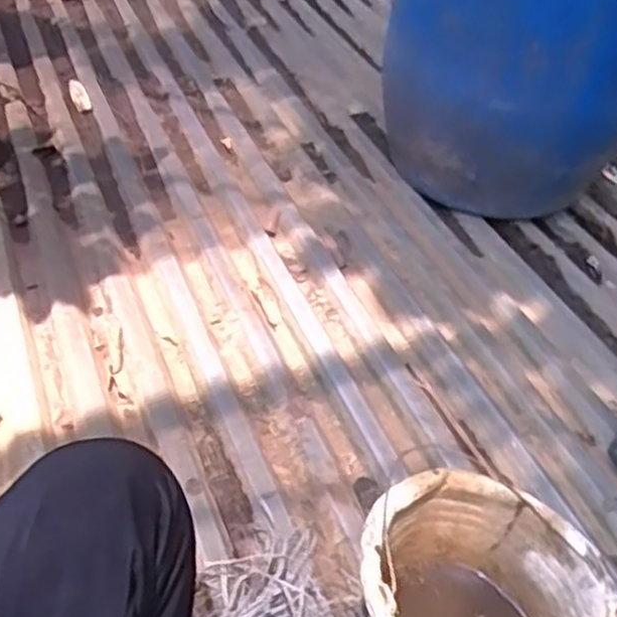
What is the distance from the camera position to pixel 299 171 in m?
1.45

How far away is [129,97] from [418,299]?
2.403ft

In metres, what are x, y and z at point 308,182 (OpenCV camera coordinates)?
(-0.001, -0.226, 1.426)

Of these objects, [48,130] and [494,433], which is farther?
[48,130]

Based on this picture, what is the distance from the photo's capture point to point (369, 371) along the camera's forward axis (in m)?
1.10

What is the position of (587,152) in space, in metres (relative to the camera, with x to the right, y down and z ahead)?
(0.456, -0.256, 1.326)

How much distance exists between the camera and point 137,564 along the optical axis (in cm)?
46.4

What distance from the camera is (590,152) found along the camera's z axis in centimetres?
133.0

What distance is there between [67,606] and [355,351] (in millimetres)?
727

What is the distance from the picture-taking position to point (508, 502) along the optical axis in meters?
0.77

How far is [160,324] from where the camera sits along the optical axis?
1.11m

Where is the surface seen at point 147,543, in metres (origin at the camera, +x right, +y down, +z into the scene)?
(-0.098, 0.142, 0.475)

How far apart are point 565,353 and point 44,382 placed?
29.21 inches

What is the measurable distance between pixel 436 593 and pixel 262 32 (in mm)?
1437

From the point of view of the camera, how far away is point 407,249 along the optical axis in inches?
52.25

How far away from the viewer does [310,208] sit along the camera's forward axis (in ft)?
4.48

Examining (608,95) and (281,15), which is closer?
(608,95)

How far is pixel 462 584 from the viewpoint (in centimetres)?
80.9

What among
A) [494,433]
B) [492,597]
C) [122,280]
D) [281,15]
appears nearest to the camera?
[492,597]

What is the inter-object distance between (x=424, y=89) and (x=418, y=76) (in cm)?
2.2

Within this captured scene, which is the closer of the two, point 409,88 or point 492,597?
point 492,597

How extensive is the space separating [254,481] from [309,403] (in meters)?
0.15

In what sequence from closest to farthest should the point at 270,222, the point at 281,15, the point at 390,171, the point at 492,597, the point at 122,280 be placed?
the point at 492,597 → the point at 122,280 → the point at 270,222 → the point at 390,171 → the point at 281,15
